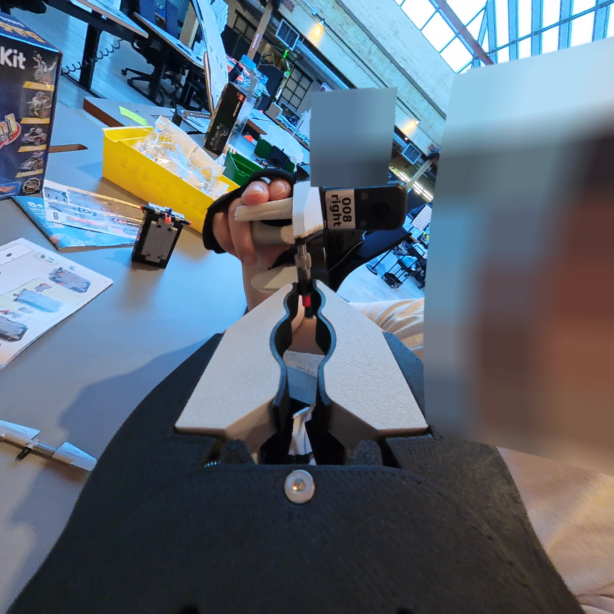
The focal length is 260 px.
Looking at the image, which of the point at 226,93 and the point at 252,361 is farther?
the point at 226,93

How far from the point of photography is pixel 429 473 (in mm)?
56

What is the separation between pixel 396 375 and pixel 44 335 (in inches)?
16.29

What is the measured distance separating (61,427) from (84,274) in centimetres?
23.5

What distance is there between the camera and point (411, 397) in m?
0.072

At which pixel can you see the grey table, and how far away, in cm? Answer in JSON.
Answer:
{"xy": [149, 332], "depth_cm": 39.4}

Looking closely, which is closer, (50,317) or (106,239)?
(50,317)

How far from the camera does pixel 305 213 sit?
137mm

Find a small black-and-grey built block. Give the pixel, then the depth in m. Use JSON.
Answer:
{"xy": [159, 237], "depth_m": 0.450}

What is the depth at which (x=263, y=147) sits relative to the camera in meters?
1.595

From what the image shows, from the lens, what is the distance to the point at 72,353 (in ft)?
1.031

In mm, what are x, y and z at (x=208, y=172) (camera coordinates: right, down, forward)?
(-277, -379, 725)

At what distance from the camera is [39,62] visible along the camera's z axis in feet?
1.088

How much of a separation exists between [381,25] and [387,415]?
7066 millimetres

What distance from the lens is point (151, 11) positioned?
3469mm

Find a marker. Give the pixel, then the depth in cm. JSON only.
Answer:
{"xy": [66, 453], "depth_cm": 24.9}

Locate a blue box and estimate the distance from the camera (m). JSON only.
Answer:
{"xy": [26, 99], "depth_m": 0.345}

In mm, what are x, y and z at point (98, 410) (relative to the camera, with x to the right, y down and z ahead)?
(-236, 117, 291)

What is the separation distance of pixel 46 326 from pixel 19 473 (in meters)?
0.160

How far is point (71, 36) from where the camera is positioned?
312.1 centimetres

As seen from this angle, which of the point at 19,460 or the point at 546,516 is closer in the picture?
the point at 546,516
